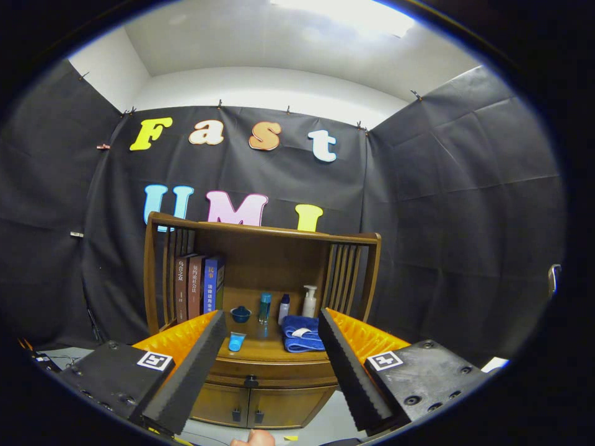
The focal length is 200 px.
Q1. How far away from the viewer does the wooden cabinet seen at (263, 260) sit?
A: 0.752 metres
B: 0.088 metres
C: 0.368 metres
D: 0.180 metres
A1. A

Q2. Which object, the countertop seen at (263, 349) or the white pump bottle seen at (310, 301), has more distance to the camera?
A: the countertop
B: the white pump bottle
A2. B

Q3. If you measured from the camera, would the small dark knob seen at (250, 379) or the small dark blue bowl seen at (241, 313) be closer?
A: the small dark knob
B: the small dark blue bowl
A3. A

Q4. If I'm looking through this camera, how far away is the teal bottle seen at (265, 307)?
A: 0.335 metres
B: 0.639 metres
A4. B

Q5. Is the folded blue towel seen at (301, 334) less than 0.22 metres away from where the picture was taken?
A: Yes
B: No
A5. B

Q6. Tell me the distance between the small dark knob seen at (250, 379) and the teal bottle seen at (265, 307).
A: 0.313 metres
B: 1.513 metres
C: 0.688 metres
A6. A

